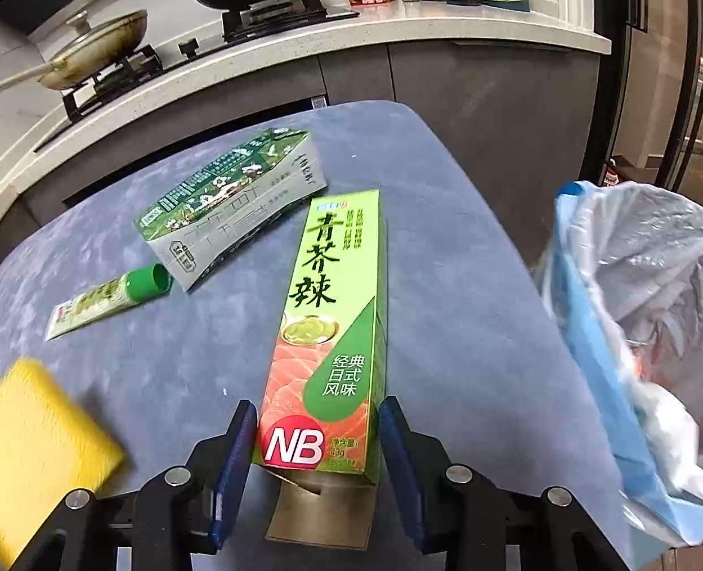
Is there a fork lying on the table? No, there is no fork on the table.
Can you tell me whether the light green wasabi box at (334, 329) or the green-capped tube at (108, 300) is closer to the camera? That would be the light green wasabi box.
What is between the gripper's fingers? A light green and orange box
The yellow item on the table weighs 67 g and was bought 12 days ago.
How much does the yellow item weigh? 67 g
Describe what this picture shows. A two-fingered gripper is at a green and orange box on a blue-grey table, with a carton, a tube and something yellow nearby, a lined bin to the right and a kitchen counter with a stove behind.
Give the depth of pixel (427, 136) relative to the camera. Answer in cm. Roughly 28.3 centimetres.
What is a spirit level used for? It is used to check whether a surface is perfectly horizontal or vertical.
